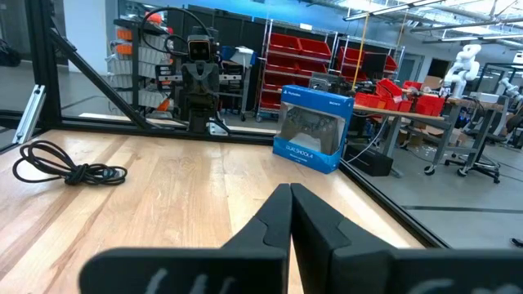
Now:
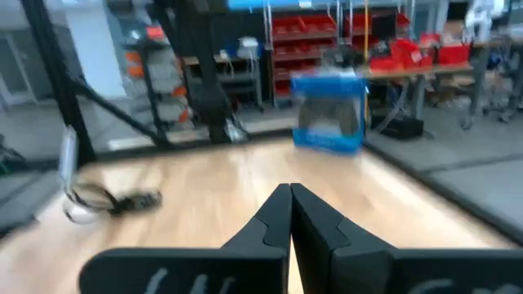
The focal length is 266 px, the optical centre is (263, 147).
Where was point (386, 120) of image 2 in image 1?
[359, 151]
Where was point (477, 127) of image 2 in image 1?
[438, 175]
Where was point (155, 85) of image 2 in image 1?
[142, 68]
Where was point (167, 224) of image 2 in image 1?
[128, 204]
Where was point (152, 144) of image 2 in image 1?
[128, 121]
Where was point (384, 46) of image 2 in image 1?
[370, 82]
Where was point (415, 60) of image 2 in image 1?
[396, 101]
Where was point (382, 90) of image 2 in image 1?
[361, 123]
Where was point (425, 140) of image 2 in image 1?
[391, 177]
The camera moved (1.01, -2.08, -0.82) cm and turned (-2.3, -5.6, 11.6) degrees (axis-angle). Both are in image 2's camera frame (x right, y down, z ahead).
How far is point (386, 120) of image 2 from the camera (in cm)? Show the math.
In image 1: (359, 151)
Lens distortion: small
Corrected for the turn = (359, 151) rotated by (2.3, 5.6, -11.6) degrees = (387, 117)
Shift in y = 117 - 120 = -3 px, too small to triangulate
Depth ≈ 256.9 cm
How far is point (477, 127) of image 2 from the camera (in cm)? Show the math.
In image 1: (438, 175)
Lens distortion: small
Corrected for the turn = (438, 175) rotated by (2.3, 5.6, -11.6) degrees = (479, 125)
Shift in x = 479 - 477 = 2 px, too small to triangulate
Depth ≈ 256.8 cm
